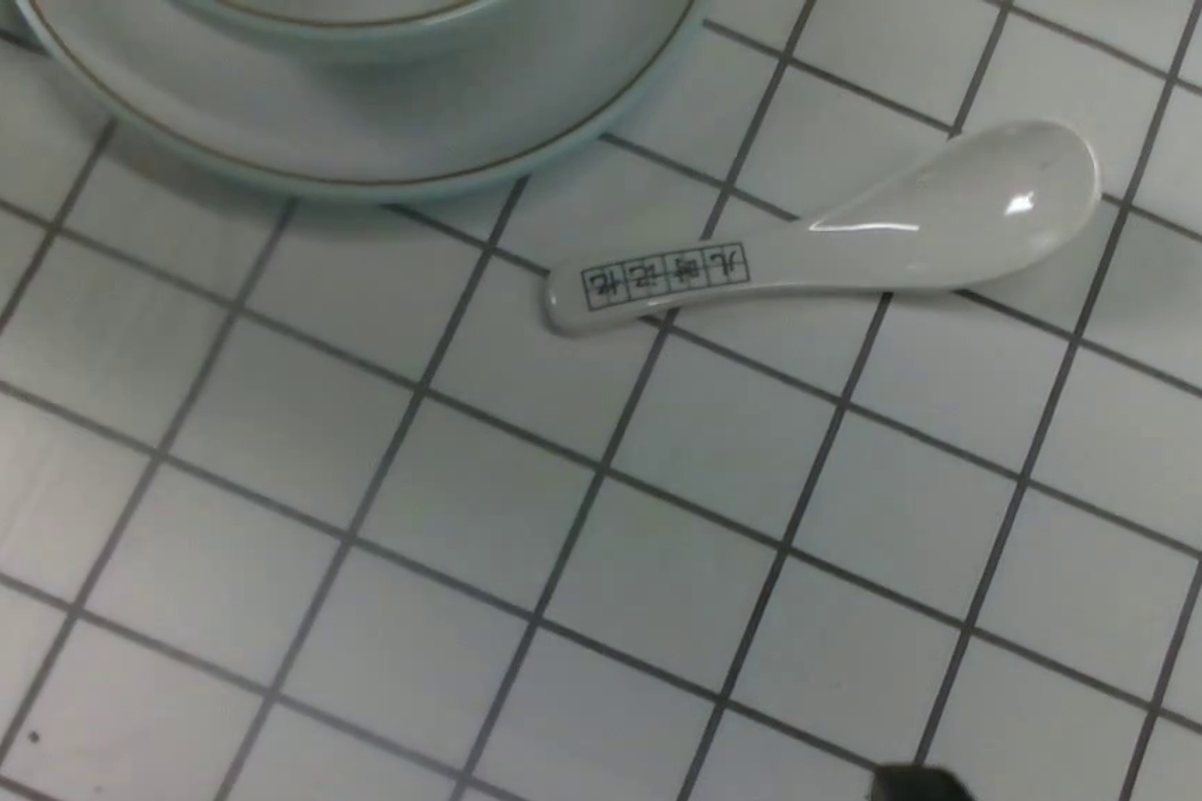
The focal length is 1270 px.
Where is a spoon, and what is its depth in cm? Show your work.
Pixel: (970, 219)
Edges: (598, 328), (1099, 169)
Size in the image = √((1099 − 598)² + (328 − 169)²) = 526 px
Actual size ≈ 12.5 cm
Depth = focal length × actual size ÷ size in the image = 1270 × 12.5 ÷ 526 = 30.2 cm
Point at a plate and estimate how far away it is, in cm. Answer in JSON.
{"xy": [422, 130], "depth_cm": 30.8}
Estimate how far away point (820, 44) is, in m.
0.336
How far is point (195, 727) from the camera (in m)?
0.288
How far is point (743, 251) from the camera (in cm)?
31.2
